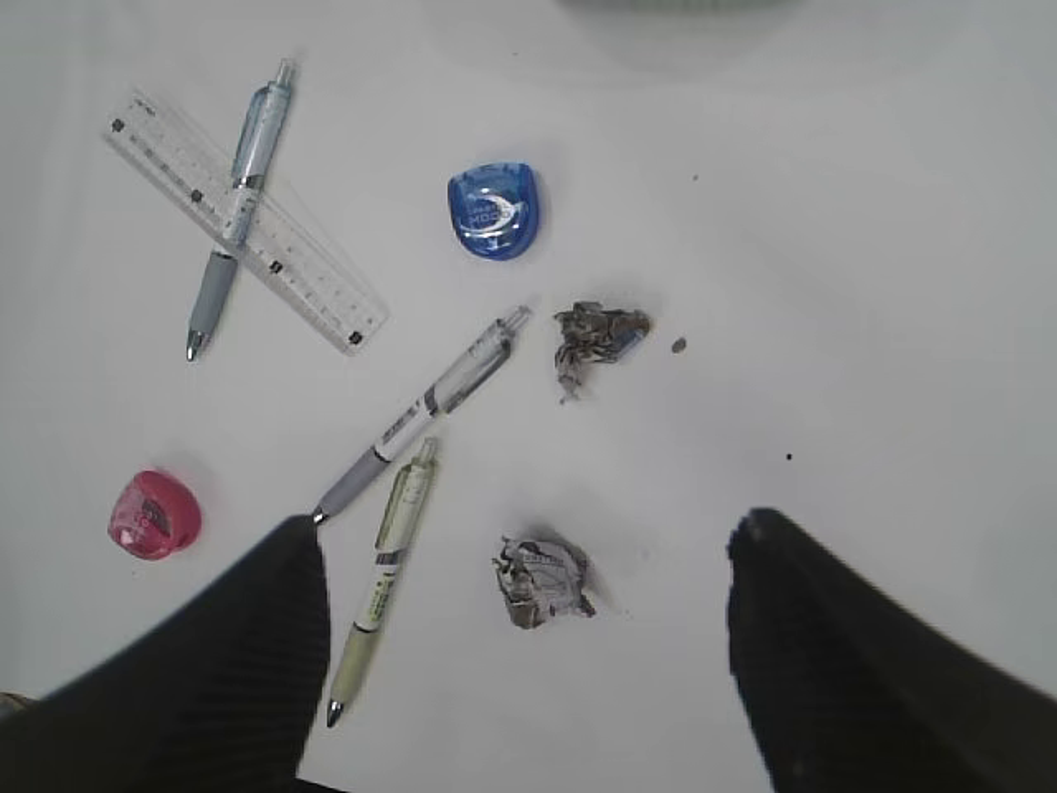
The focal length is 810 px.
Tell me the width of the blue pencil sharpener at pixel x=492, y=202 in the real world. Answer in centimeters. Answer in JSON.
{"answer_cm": 3.7}
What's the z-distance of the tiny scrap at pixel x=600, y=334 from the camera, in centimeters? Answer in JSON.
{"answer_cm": 33.4}
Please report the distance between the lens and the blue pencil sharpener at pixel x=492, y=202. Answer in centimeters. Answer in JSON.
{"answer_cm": 34.1}
